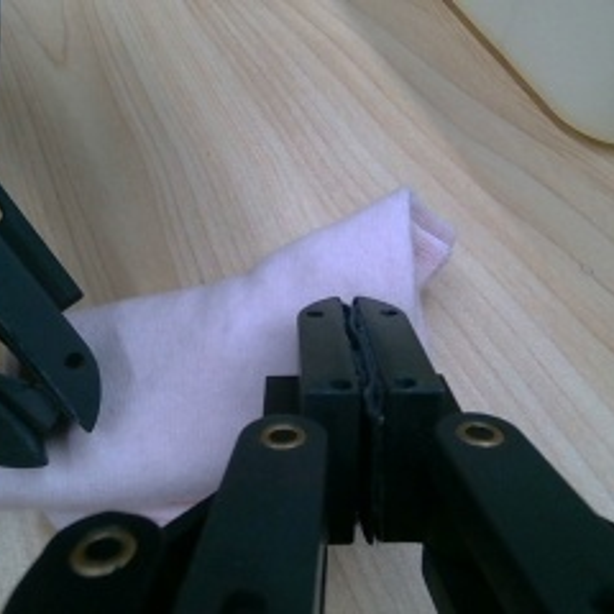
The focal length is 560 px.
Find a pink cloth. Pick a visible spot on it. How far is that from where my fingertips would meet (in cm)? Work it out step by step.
Where the fingertips would meet: pixel (342, 339), depth ≈ 11.2 cm
Pink cloth: pixel (193, 344), depth ≈ 10.0 cm
Ahead = object depth - fingertip depth = 10.0 - 11.2 = -1.2 cm
Right of the fingertips ≈ -2.8 cm
Down from the fingertips ≈ 0.0 cm
Distance = sqrt(ahead^2 + right^2 + down^2) = sqrt((-1.2)^2 + (-2.8)^2 + 0.0^2) = 3.0 cm
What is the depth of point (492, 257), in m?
0.15
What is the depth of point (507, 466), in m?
0.06
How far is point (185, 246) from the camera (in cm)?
14.6
